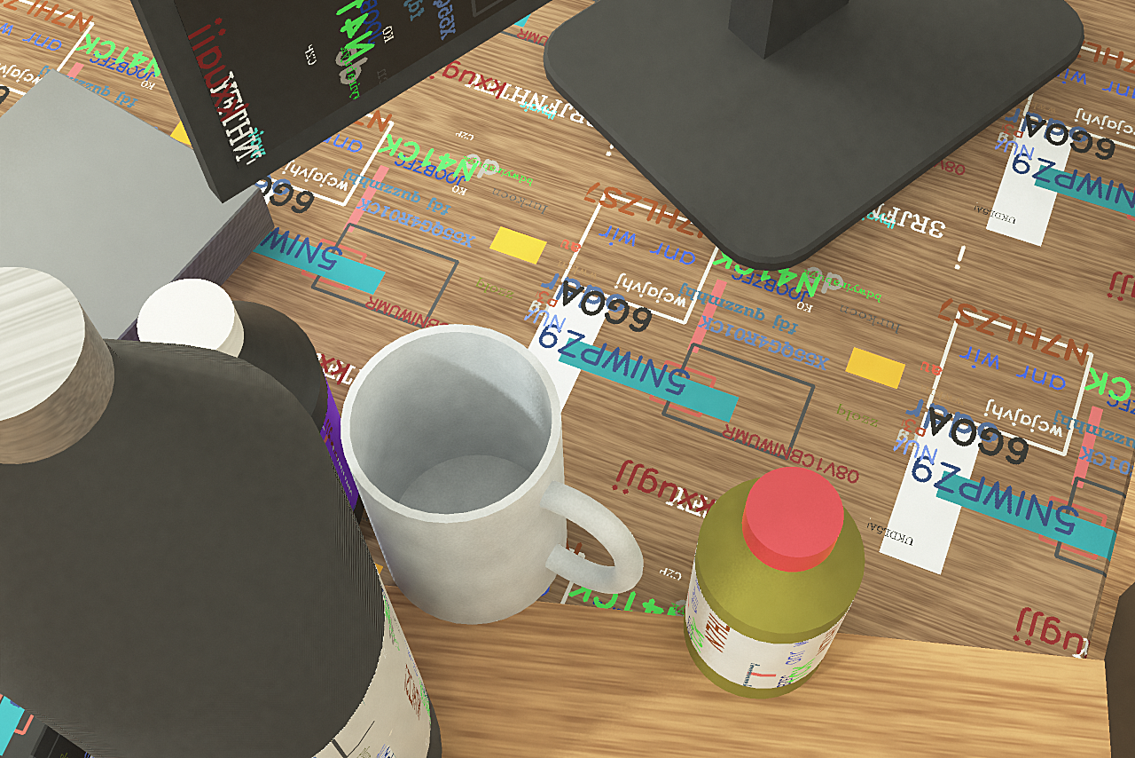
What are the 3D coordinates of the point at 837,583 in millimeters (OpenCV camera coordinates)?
(86, 65, 436)

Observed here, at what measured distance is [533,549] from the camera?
19.05 inches

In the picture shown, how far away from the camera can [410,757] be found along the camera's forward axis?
0.435m

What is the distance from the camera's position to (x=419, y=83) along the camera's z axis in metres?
0.651

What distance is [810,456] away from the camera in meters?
0.557

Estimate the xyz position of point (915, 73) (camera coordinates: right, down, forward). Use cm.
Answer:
(16.2, -14.2, 63.6)

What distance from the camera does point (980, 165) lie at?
0.623m

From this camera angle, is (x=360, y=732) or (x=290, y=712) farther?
(x=360, y=732)

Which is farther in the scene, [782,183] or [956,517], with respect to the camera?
[782,183]

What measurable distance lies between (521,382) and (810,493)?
114mm

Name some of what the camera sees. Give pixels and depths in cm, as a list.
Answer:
- mug [466, 454]: 55.4 cm

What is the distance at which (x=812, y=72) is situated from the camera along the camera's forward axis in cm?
63.7

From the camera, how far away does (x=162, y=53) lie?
0.381m

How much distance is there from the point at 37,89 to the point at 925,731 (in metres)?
0.466

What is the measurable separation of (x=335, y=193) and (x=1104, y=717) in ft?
1.270

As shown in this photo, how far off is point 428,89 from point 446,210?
71mm

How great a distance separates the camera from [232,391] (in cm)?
28.5

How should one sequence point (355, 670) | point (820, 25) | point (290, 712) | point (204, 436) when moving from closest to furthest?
point (204, 436) → point (290, 712) → point (355, 670) → point (820, 25)
